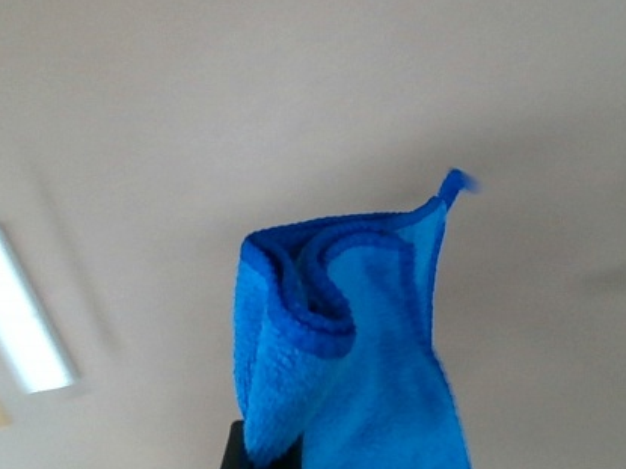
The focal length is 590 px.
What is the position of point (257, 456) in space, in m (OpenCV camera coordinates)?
(-0.014, 0.055, 0.144)

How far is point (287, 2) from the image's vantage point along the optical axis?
17.65 inches

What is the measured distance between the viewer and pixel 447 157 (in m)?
0.43

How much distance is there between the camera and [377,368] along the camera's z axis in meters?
0.16

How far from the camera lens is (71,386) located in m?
0.79

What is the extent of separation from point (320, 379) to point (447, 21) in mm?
328

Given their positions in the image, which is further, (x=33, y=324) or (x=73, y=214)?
(x=33, y=324)

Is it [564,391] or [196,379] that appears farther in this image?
[196,379]

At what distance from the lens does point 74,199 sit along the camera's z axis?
652mm

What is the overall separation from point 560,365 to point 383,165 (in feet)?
0.66

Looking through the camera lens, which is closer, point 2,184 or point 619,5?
point 619,5

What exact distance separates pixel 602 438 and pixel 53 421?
73.5cm

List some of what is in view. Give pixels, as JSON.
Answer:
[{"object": "towel", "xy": [347, 359]}]

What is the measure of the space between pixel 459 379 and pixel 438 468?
329mm

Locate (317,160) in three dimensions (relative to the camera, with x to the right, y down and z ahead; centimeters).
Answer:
(0.4, -6.1, 48.2)

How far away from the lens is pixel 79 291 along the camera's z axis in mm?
706

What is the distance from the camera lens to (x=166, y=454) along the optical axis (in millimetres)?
731

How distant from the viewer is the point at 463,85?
15.95 inches
